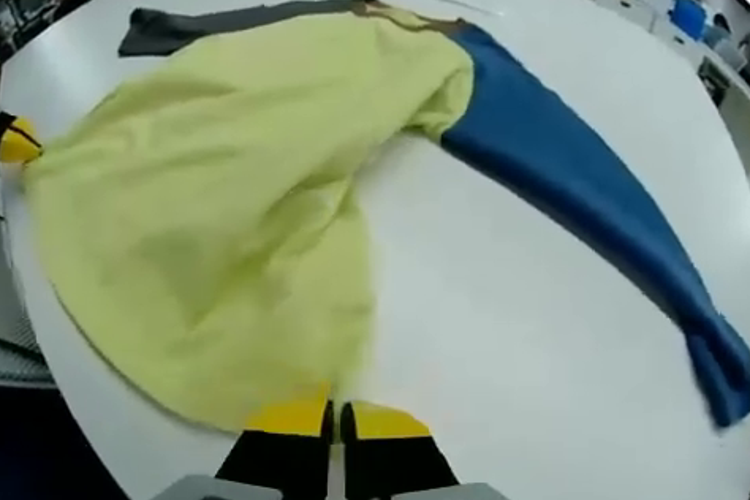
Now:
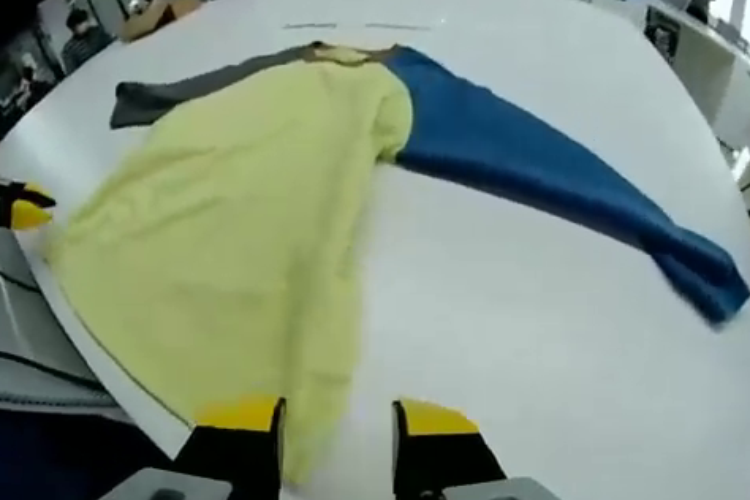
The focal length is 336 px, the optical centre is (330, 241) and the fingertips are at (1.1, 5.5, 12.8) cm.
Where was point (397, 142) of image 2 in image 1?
[446, 121]
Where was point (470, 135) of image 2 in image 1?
[530, 137]
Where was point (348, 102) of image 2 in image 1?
[402, 67]
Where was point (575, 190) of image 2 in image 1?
[626, 232]
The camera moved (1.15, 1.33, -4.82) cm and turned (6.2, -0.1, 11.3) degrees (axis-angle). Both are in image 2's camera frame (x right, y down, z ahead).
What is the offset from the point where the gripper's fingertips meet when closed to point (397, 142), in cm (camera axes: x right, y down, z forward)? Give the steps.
Match in image 1: (446, 121)
Lens distortion: too large to triangulate
Depth ≈ 24.4 cm
Right of the camera ≈ 5.0 cm
Down from the camera ≈ -7.5 cm
From the fingertips = (right, down, depth) - fingertips = (5.0, -7.5, 24.4) - (1.1, 5.5, 12.8) = (3.9, -13.0, 11.6) cm
If I closed now, would that point be between the fingertips? no
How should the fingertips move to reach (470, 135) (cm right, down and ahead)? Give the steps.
Match in image 1: (530, 137)
Lens distortion: too large to triangulate
Depth ≈ 24.2 cm
Right of the camera ≈ 11.1 cm
Down from the camera ≈ -8.5 cm
From the fingertips = (right, down, depth) - fingertips = (11.1, -8.5, 24.2) - (1.1, 5.5, 12.8) = (10.0, -14.0, 11.4) cm
If I closed now, would that point be between the fingertips? no
